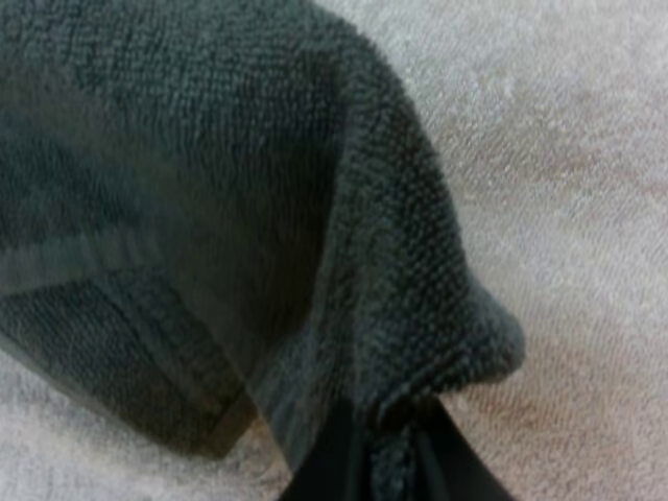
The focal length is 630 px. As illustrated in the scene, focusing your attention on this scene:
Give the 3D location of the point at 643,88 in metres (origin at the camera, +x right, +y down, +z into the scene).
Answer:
(0.119, -0.068, 0.253)

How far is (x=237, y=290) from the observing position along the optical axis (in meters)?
0.206

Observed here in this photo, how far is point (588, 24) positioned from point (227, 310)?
0.176 metres

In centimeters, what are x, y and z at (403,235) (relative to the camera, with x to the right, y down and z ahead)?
(1.1, -0.4, 11.2)

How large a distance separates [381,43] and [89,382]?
0.523ft

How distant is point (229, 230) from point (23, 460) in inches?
4.30

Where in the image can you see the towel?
[209, 158]

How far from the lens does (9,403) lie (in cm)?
21.5

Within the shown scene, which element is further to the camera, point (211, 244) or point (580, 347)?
point (580, 347)

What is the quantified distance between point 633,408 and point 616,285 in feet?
0.161

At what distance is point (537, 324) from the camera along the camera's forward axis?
0.804ft

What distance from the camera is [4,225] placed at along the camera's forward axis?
0.215m

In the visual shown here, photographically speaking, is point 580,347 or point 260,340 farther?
point 580,347

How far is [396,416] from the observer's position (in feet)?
0.303

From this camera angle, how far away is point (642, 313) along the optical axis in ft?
0.831

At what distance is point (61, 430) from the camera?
21.8 cm

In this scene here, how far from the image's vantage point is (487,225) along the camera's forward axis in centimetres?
24.3

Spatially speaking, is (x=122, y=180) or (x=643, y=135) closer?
(x=122, y=180)
